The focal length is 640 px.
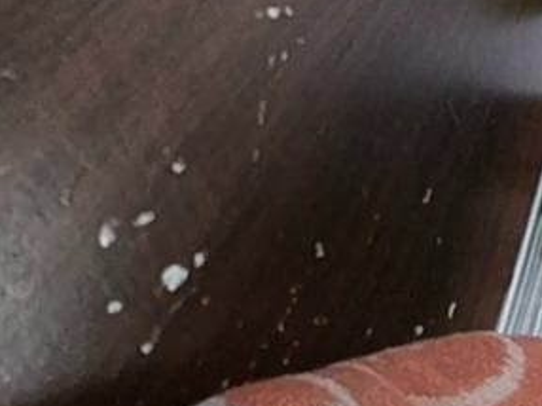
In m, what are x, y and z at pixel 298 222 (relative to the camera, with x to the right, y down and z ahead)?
(0.005, 0.004, 0.124)

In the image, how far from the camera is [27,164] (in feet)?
0.237

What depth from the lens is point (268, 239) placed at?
11.6 centimetres

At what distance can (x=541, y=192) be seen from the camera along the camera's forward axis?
0.344m

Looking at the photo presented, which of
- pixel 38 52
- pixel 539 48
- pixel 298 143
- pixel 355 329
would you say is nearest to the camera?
pixel 38 52

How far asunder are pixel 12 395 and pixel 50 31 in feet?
0.145

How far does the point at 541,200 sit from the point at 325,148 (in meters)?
0.259

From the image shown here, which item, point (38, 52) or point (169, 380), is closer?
point (38, 52)

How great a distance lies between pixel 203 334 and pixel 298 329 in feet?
0.100

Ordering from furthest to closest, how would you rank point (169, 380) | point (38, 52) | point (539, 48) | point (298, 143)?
1. point (539, 48)
2. point (298, 143)
3. point (169, 380)
4. point (38, 52)

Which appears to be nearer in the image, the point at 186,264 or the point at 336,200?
the point at 186,264

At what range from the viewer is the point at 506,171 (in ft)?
0.870

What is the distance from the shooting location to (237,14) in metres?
0.102

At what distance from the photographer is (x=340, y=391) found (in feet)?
0.338

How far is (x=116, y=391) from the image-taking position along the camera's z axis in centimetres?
8.7

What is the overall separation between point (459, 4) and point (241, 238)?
129 mm

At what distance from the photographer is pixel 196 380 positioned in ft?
0.334

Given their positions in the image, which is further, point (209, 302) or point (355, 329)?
point (355, 329)

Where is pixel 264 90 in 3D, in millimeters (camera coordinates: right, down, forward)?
(-1, -20, 111)

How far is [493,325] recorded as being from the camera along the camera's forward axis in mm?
274

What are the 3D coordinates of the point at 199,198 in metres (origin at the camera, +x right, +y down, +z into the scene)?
(-0.011, -0.001, 0.099)

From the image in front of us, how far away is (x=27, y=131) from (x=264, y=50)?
0.050m

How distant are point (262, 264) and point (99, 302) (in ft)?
0.128
